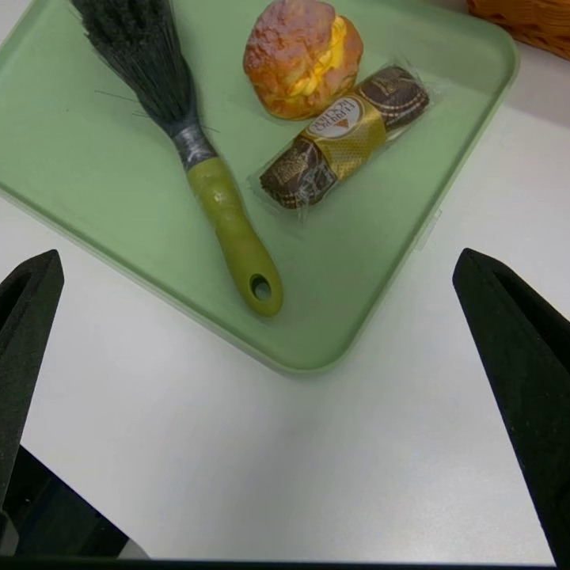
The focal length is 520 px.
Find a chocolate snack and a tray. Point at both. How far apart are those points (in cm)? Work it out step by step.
Chocolate snack: at (319, 161), depth ≈ 32.1 cm
Tray: at (51, 135), depth ≈ 41.7 cm
Offset in the image plane ≈ 20.3 cm
Depth offset = 41.7 - 32.1 = 9.6 cm
Straight-line distance = √(offset in the image plane² + depth offset²) = √(20.3² + 9.6²) = 22.5 cm
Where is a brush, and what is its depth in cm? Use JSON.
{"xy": [129, 24], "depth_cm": 32.0}
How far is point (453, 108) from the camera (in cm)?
33.8
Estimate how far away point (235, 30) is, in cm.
39.6
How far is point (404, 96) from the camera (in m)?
0.317
